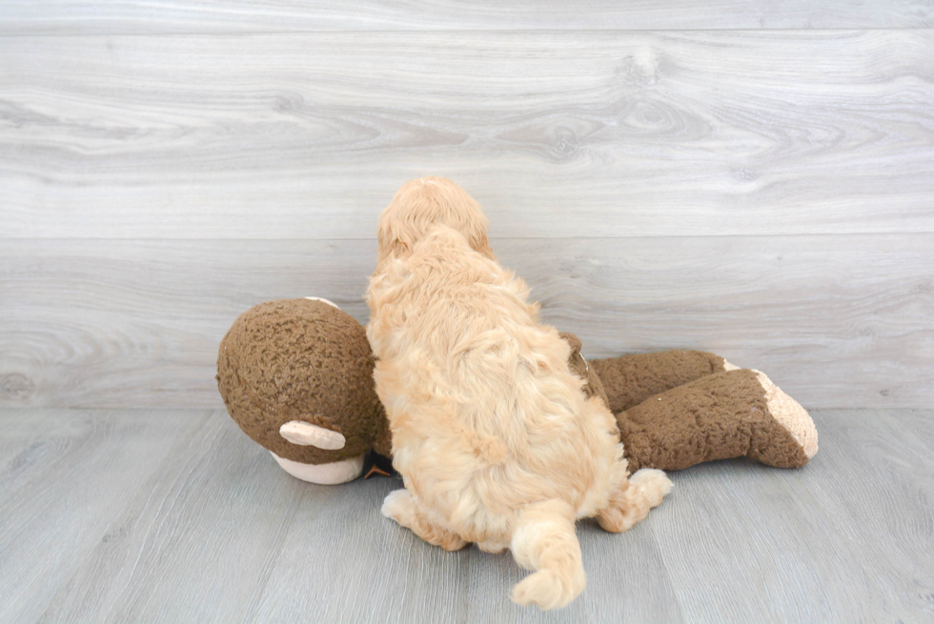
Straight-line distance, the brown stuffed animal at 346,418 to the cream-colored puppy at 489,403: 173 mm.
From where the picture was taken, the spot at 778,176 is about 794 mm away.
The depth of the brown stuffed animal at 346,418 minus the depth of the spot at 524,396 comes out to 101 mm.
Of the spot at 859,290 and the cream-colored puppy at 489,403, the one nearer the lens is the cream-colored puppy at 489,403.
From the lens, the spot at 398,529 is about 686 mm away.
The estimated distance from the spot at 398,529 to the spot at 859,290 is 571 mm.
